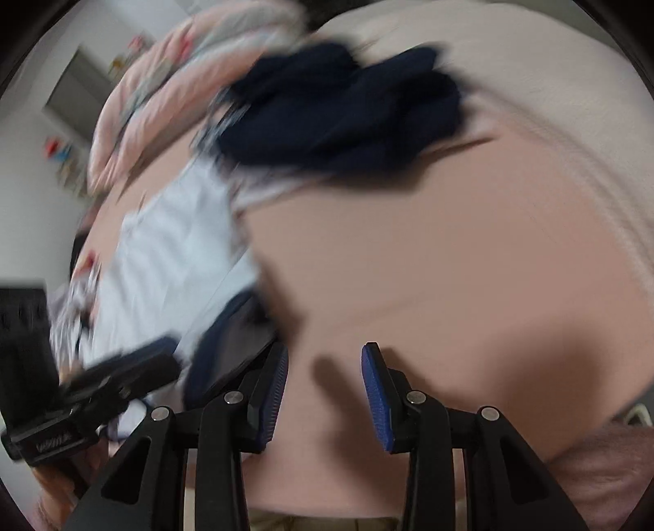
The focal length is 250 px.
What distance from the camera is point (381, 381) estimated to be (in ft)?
0.280

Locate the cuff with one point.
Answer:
[221, 347]

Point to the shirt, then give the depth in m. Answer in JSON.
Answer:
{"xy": [176, 253], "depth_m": 0.265}

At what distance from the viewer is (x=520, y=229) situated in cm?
11.5

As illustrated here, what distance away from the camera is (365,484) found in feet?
0.325

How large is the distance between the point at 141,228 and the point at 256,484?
18.52 inches

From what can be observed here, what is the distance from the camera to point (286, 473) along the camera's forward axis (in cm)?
11.7

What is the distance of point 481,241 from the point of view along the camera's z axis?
0.409ft

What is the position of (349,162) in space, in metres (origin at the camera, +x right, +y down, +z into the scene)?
(0.016, -0.085, 0.162)

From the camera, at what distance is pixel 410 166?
16.8cm

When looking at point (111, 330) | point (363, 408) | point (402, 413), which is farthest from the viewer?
point (111, 330)

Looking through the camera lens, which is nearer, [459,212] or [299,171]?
[459,212]

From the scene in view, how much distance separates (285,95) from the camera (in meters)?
0.165

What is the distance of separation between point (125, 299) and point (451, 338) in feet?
1.375

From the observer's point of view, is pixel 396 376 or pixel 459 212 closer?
pixel 396 376

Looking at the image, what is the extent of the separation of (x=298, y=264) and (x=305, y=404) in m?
0.092

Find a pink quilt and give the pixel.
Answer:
[164,82]

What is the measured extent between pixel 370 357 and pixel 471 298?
63 millimetres

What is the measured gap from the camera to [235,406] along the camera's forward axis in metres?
0.069

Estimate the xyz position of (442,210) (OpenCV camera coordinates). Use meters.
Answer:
(0.074, -0.047, 0.143)
